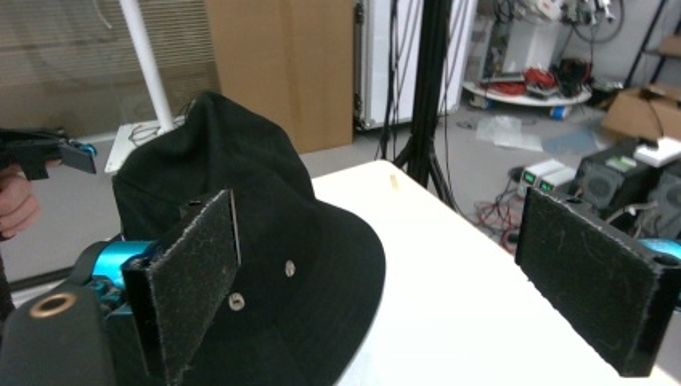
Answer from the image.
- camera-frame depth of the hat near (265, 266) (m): 0.213
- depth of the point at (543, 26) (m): 2.625
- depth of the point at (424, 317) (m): 0.440
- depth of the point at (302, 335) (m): 0.236
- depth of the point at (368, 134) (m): 2.443
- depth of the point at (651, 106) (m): 1.996
